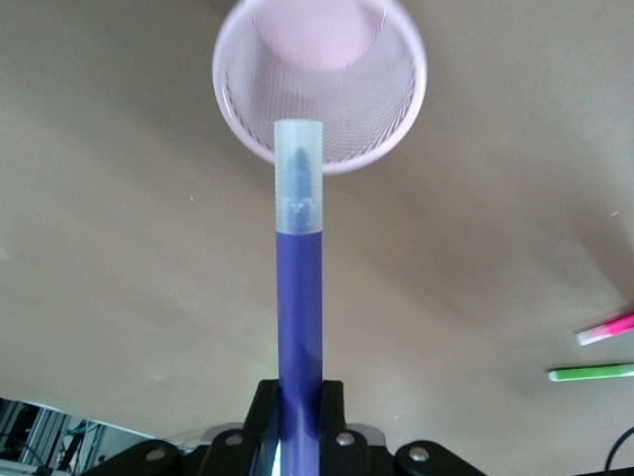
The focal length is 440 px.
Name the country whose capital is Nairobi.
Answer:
Kenya
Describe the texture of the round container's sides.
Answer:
a fine mesh
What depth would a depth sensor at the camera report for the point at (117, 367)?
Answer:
24 inches
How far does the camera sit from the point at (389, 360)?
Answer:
23 inches
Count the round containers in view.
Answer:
one
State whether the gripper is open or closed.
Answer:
closed around a marker
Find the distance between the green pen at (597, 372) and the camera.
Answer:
24 inches
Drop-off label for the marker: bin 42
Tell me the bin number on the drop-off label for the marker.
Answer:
The marker should go in bin 42.
